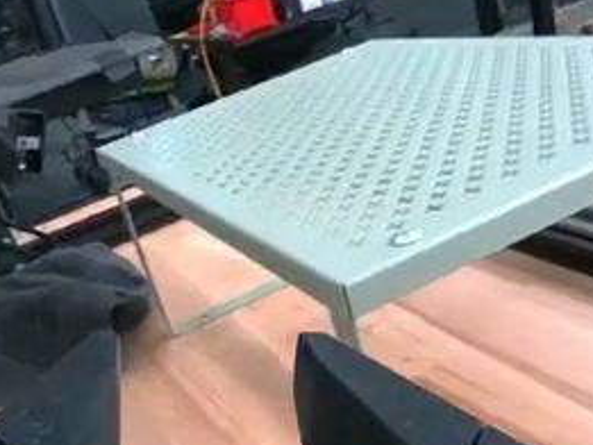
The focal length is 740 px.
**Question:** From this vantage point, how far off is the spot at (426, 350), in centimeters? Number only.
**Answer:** 46.0

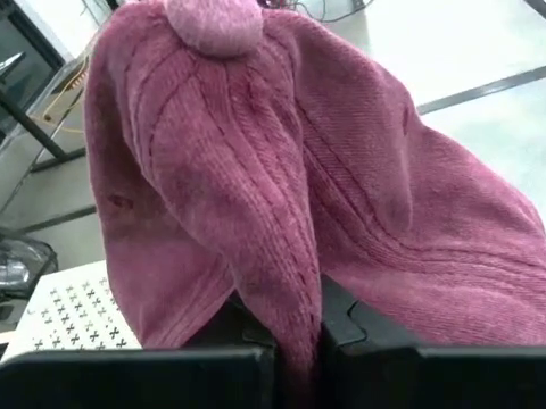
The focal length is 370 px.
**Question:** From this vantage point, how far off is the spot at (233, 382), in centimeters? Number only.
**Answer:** 3.5

